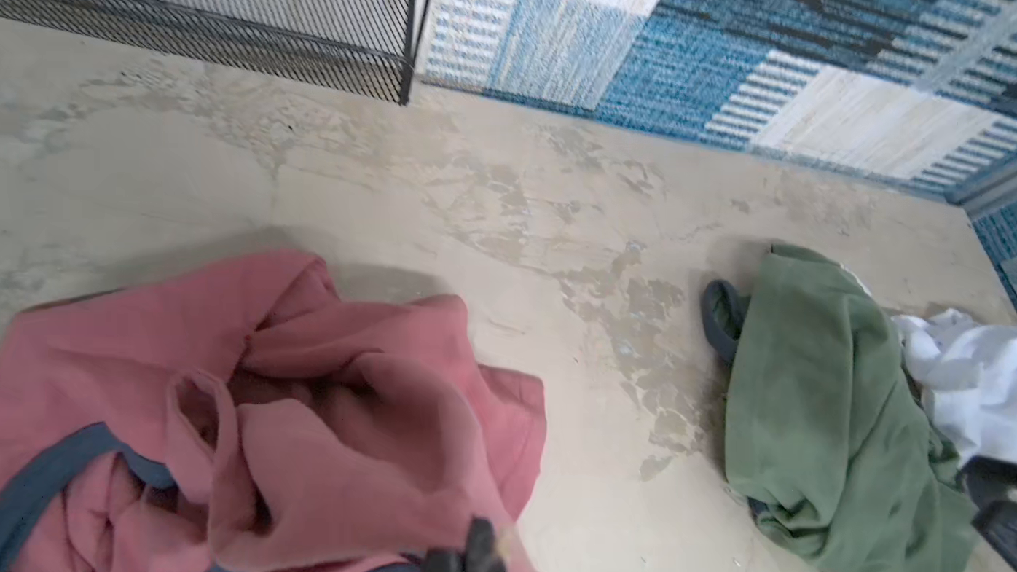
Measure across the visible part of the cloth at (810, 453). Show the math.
True size ≈ 15.8 cm
Edges: (738, 490), (915, 400)
Size in the image = √((915 - 738)² + (490 - 400)²) = 199 px
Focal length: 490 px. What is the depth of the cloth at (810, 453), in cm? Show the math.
Depth = focal length × true size / size in the image = 490 × 15.8 / 199 = 38.9 cm
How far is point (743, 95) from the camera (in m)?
0.55
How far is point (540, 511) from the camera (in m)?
0.35
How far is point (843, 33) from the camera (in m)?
0.48
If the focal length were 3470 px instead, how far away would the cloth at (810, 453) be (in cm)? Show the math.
Depth = focal length × true size / size in the image = 3470 × 15.8 / 199 = 275.5 cm
